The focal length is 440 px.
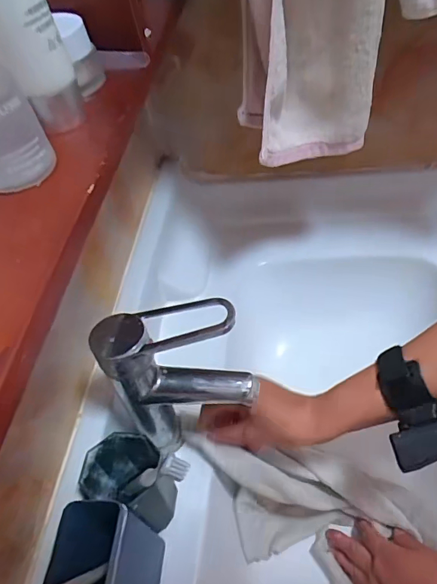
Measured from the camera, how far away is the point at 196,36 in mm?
547

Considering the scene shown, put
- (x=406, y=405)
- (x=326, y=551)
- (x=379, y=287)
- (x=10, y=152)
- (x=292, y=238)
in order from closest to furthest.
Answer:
(x=10, y=152)
(x=406, y=405)
(x=326, y=551)
(x=379, y=287)
(x=292, y=238)

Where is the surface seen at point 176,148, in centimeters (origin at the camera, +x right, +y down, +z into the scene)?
(-5.2, -19.7, 66.4)

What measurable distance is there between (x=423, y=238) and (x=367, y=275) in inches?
3.91

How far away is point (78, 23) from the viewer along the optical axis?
32.2 cm

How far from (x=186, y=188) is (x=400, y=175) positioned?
313 millimetres

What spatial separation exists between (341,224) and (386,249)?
0.080m

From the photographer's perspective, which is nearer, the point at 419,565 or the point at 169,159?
the point at 419,565

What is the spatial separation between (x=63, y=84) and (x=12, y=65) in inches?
1.13

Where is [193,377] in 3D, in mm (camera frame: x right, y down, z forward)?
(-18, 76, 376)

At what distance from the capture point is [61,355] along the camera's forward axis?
389 millimetres

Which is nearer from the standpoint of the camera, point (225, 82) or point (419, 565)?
point (419, 565)

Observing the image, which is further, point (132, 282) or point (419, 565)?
point (132, 282)

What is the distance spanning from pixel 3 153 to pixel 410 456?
0.344 meters

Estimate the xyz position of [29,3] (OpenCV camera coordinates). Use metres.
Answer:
(-0.093, -0.145, 0.259)

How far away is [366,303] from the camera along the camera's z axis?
1.909 ft

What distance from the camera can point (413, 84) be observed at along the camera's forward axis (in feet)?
1.882

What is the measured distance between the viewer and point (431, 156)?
2.110 feet

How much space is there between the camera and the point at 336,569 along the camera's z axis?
42.8cm

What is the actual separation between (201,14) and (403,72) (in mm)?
256

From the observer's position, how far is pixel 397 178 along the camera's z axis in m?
0.628

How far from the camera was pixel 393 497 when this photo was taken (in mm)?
427

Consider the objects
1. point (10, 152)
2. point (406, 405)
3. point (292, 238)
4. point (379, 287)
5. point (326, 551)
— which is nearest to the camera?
point (10, 152)
